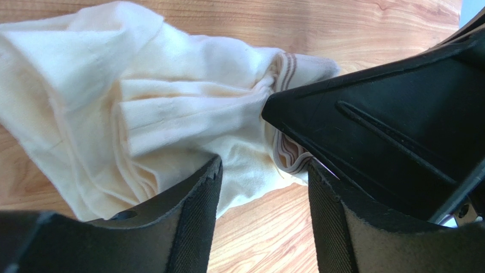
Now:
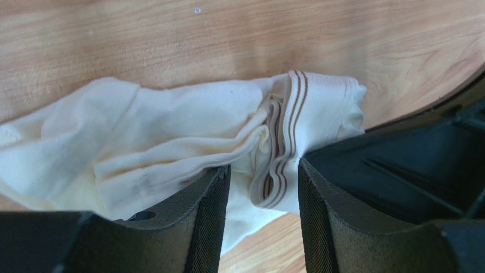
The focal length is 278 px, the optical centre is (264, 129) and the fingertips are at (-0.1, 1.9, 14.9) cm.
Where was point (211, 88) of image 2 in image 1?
[228, 41]
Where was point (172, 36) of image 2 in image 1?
out of view
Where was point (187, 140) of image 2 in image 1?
[208, 83]
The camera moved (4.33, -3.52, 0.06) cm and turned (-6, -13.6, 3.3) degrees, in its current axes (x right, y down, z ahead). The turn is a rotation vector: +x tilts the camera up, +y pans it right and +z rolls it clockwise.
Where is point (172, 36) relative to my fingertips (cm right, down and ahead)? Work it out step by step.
Same point in image 1: out of view, so can't triangulate
Depth ≈ 13.0 cm
Right of the camera = (x - centre x) × depth / focal length = (172 - 264) × 13.0 / 278 = -4.3 cm
Down from the camera = (y - centre y) × depth / focal length = (36 - 129) × 13.0 / 278 = -4.3 cm
Offset = (right, down, depth) - fingertips = (-4.3, -4.3, 13.0) - (-0.1, 1.9, 14.9) = (-4.2, -6.2, -1.9) cm
Would closing now pinch that exact spot? no
